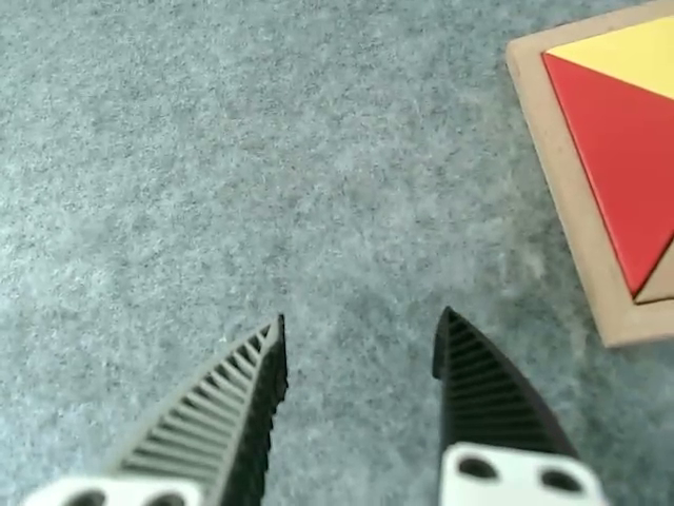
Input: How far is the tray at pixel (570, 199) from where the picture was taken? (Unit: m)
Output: Its depth is about 0.151 meters.
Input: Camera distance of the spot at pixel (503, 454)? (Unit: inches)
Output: About 2.9 inches from the camera.
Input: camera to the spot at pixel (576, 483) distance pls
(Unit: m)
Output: 0.070 meters or so.
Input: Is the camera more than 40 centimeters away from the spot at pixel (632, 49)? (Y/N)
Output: N
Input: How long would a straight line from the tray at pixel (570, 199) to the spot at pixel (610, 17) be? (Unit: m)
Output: I get 0.073 meters.
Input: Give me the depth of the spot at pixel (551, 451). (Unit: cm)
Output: 7.8 centimeters, roughly.
